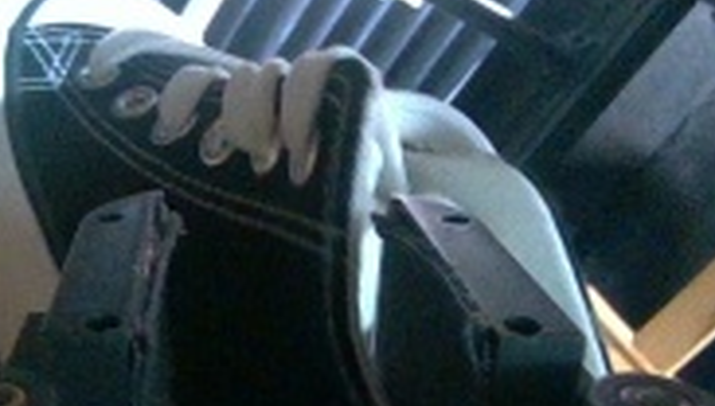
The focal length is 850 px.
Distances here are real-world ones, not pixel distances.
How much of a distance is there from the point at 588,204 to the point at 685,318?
120.3cm

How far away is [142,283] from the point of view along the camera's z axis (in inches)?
3.32

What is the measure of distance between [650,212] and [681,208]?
1.88 inches

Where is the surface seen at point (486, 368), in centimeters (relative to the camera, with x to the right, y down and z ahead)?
(1.1, 1.5, 7.8)

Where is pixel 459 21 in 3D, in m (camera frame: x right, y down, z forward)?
(0.188, -0.355, 1.753)

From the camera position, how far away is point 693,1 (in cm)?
145.5

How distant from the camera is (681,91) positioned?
1.490 metres

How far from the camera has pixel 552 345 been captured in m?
0.078

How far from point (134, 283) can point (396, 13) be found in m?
1.850

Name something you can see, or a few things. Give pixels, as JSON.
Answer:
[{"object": "shoe", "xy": [189, 146]}]

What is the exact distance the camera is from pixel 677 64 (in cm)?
149.9

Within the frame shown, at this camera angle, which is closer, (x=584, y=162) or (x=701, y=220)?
(x=701, y=220)

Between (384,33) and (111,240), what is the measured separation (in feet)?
6.041

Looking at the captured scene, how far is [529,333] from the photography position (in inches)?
3.16

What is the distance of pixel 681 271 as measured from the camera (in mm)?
1444

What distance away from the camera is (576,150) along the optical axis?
62.30 inches
